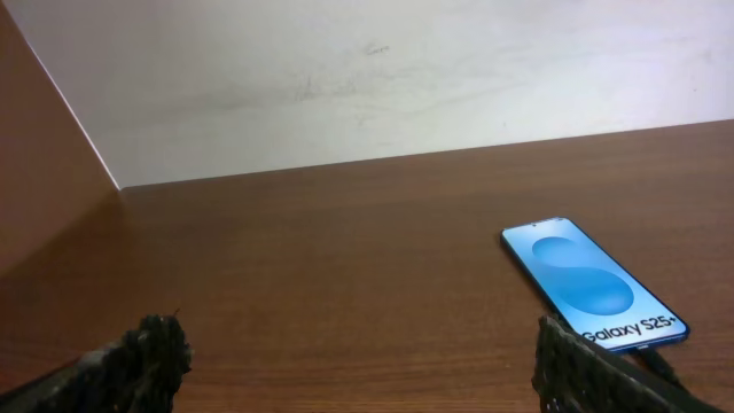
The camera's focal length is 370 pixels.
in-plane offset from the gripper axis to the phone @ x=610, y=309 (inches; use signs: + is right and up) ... [7, -5]
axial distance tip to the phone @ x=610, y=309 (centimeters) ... 15
